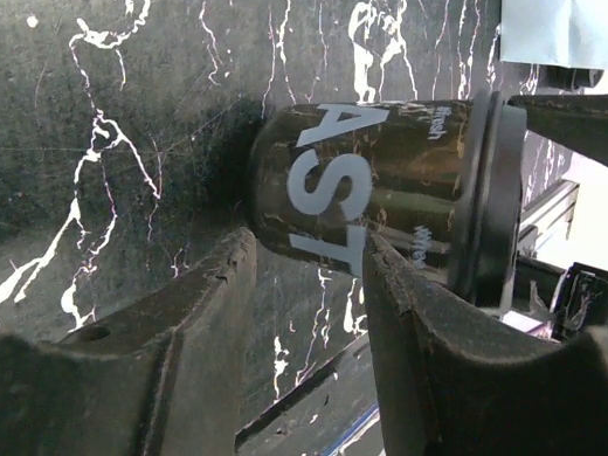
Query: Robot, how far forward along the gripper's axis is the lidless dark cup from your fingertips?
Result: Around 2.7 centimetres.
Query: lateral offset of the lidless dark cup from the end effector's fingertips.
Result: Right 3.1 centimetres.
